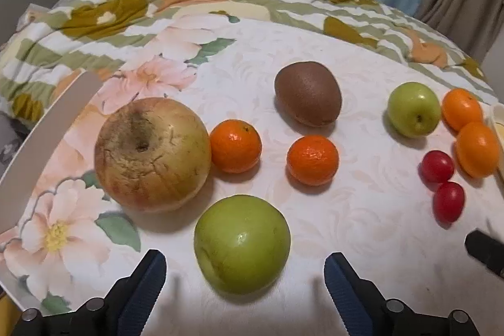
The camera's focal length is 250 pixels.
Side to side, the width of the green apple at (242, 243) is about 1.9 inches.
From the lens, the green apple at (242, 243) is about 4.3 inches away.
